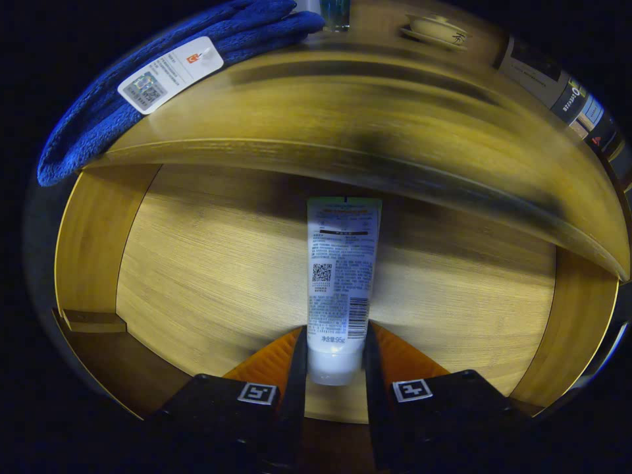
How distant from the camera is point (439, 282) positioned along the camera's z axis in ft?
0.512

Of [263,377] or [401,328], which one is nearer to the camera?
[263,377]

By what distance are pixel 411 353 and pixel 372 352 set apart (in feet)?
0.075

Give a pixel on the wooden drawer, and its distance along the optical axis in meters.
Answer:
[218, 276], 0.175 meters

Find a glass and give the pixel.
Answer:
(336, 14)

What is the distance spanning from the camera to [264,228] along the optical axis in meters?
0.176

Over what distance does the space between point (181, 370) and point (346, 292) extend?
22.5cm

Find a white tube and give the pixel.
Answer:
(340, 276)

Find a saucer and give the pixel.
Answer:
[428,39]

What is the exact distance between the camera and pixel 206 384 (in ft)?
0.190

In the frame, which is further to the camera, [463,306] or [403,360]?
[463,306]

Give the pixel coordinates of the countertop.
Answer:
(370, 111)

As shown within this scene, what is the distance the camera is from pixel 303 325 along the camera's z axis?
0.151 metres

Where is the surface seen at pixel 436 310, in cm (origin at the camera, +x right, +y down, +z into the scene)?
(10.1, 7.1, 15.2)

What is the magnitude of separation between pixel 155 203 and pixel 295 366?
245 mm

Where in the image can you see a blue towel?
(126, 99)

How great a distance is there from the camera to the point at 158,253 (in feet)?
0.617

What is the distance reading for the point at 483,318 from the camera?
0.477ft

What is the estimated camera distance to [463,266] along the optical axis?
0.152m

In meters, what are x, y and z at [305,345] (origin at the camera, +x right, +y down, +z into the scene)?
(-0.008, 0.080, 0.122)

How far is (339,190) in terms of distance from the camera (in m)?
0.171

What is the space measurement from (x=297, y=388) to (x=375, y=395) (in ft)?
0.111

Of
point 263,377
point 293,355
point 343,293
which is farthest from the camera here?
point 343,293
